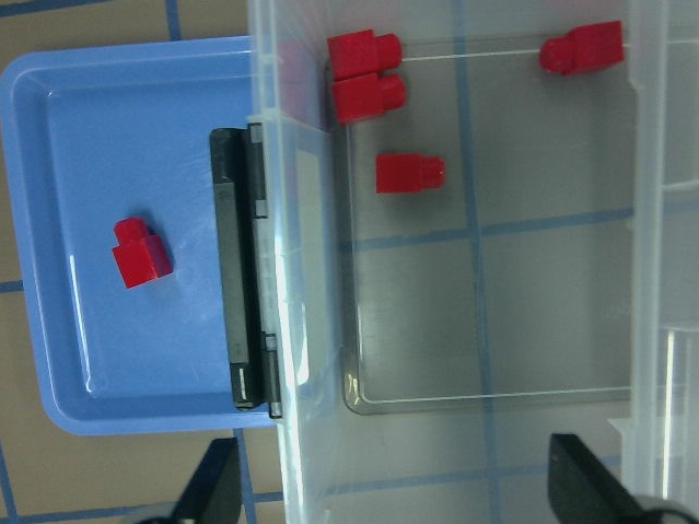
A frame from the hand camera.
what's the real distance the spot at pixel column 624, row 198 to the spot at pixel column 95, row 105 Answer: A string stretched from the spot at pixel column 624, row 198 to the spot at pixel column 95, row 105 would measure 46.3 cm.
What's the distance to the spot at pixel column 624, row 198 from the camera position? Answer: In camera coordinates, the spot at pixel column 624, row 198 has a depth of 43.9 cm.
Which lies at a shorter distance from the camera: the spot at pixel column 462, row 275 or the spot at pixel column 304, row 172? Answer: Between the spot at pixel column 462, row 275 and the spot at pixel column 304, row 172, the one closer to the camera is the spot at pixel column 304, row 172.
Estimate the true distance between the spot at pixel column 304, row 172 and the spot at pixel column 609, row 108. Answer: Taking depth into account, the spot at pixel column 304, row 172 and the spot at pixel column 609, row 108 are 27.9 cm apart.
